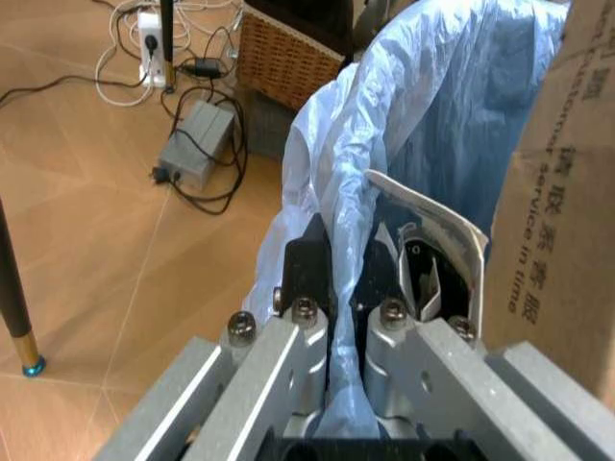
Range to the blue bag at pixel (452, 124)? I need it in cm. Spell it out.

Seventeen centimetres.

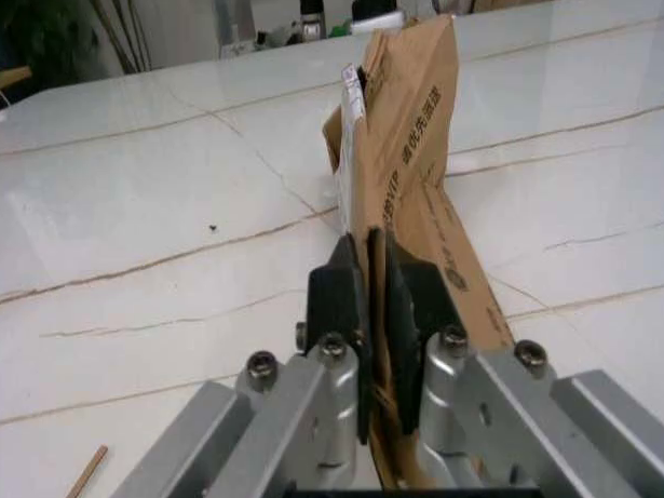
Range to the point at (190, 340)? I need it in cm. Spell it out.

Twenty centimetres.

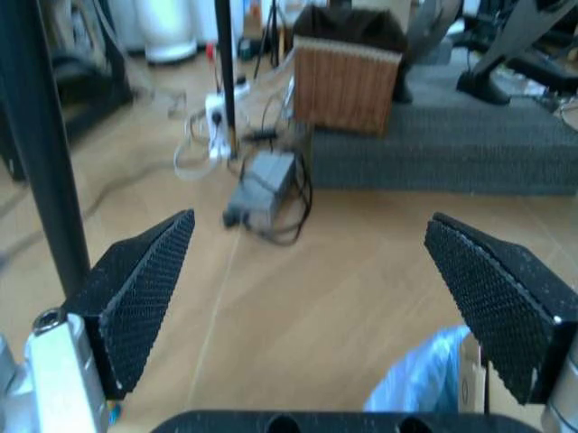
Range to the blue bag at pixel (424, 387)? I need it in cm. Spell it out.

Twenty-five centimetres.

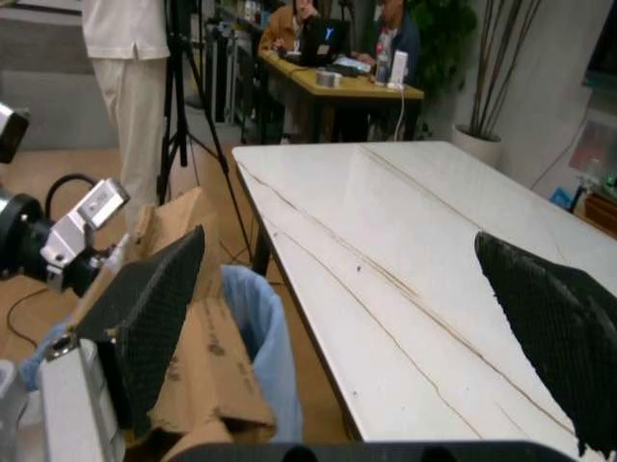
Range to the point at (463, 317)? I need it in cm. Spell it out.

Forty-seven centimetres.

